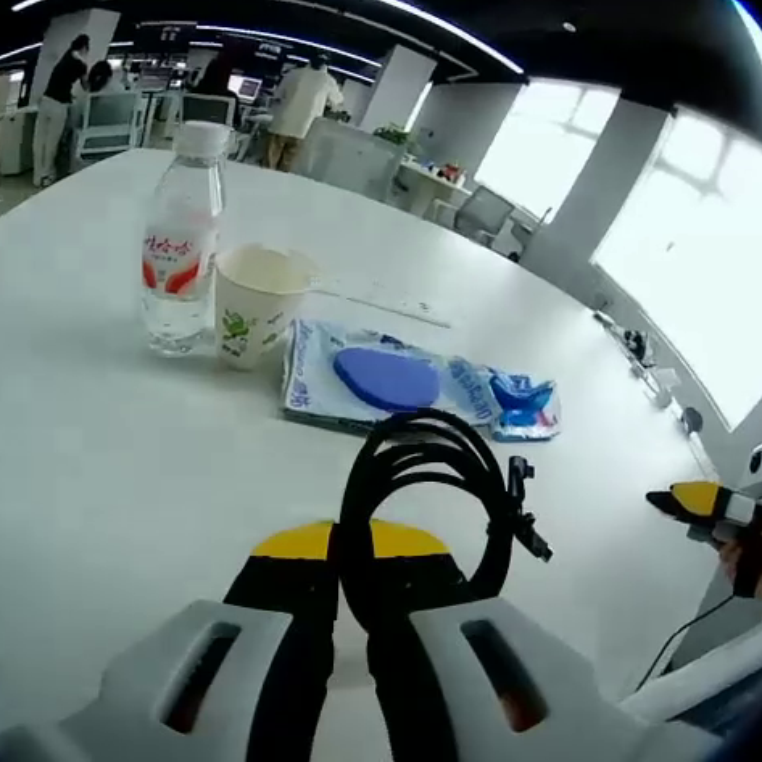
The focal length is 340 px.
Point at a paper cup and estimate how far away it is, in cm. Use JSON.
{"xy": [253, 303], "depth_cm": 22.4}
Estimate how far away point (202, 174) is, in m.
0.170
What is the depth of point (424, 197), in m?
3.039
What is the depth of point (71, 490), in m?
0.145
